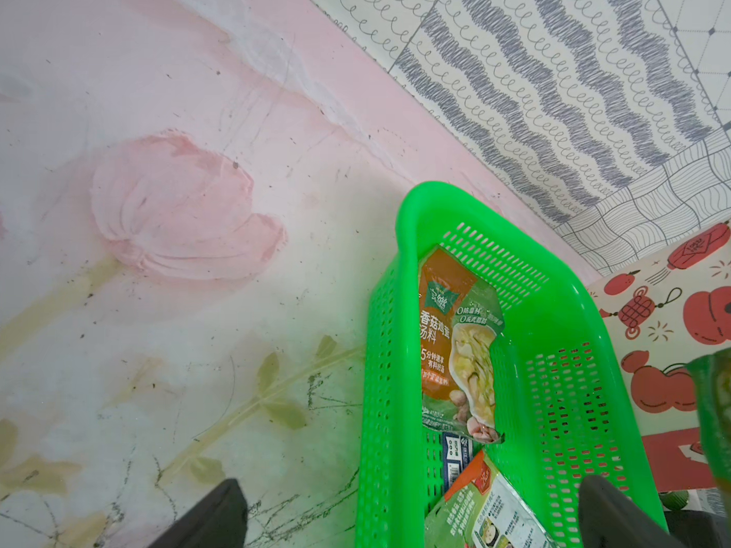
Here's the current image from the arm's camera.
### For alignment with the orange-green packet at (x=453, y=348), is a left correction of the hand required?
No.

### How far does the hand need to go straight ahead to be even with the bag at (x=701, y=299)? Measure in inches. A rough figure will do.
I'd say 9 inches.

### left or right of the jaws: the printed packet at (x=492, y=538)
Hmm, right.

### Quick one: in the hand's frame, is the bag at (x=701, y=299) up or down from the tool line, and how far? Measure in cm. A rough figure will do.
The up/down offset of the bag at (x=701, y=299) from the tool axis, in gripper coordinates, is 6 centimetres down.

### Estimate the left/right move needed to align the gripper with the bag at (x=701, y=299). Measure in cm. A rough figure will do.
Estimate: 27 centimetres right.

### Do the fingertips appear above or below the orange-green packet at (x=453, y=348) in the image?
In the image, the fingertips are below the orange-green packet at (x=453, y=348).

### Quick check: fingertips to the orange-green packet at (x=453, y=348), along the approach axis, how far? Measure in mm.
Still 196 millimetres.

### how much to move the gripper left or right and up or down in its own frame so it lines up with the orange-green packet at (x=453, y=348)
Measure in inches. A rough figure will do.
Move the gripper 1 inch right and 3 inches down.

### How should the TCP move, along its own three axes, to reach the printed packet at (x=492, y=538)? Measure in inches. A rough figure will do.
The fingertips will meet the printed packet at (x=492, y=538) after a gripper-frame move of 2 inches right, 8 inches down and 4 inches forward.

